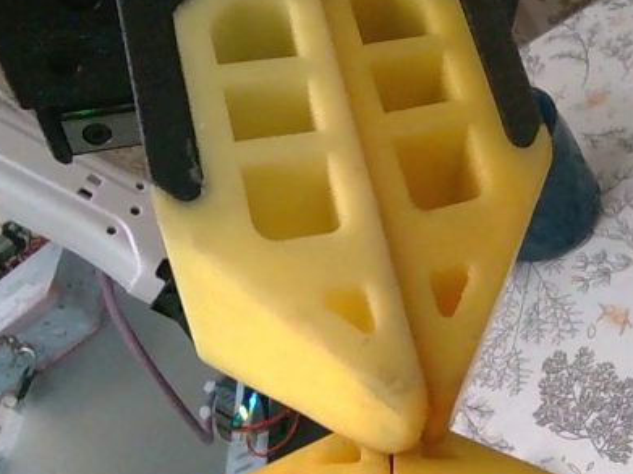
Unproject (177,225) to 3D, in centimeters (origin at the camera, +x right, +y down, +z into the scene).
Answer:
(-1.5, -0.1, 7.3)

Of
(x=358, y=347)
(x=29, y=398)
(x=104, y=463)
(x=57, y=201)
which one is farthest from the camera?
(x=29, y=398)

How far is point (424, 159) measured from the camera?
0.082 m

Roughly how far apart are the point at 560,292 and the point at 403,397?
0.351m

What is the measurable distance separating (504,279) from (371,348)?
0.75 inches

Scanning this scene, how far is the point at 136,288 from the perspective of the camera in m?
0.401

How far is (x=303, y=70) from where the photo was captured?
8.0cm

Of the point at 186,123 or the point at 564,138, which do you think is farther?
the point at 564,138

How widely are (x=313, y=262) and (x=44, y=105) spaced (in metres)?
0.079

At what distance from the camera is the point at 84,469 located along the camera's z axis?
623 millimetres

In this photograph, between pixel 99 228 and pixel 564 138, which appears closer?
pixel 564 138

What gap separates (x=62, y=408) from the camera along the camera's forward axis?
2.391 feet

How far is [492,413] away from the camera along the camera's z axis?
0.370 meters

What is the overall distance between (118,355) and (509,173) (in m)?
0.695

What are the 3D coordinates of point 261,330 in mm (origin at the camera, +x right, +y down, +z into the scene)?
(-6, 11, 75)

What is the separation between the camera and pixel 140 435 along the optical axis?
59.8 centimetres

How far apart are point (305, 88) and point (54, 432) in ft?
2.370

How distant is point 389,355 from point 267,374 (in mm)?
20

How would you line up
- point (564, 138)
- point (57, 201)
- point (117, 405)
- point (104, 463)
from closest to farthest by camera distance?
point (564, 138) → point (57, 201) → point (104, 463) → point (117, 405)

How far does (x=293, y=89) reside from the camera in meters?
0.080

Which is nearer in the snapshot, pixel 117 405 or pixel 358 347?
pixel 358 347

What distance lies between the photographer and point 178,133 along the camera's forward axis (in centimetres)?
7.7

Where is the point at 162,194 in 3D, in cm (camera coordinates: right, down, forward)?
(-1.7, -0.5, 7.4)
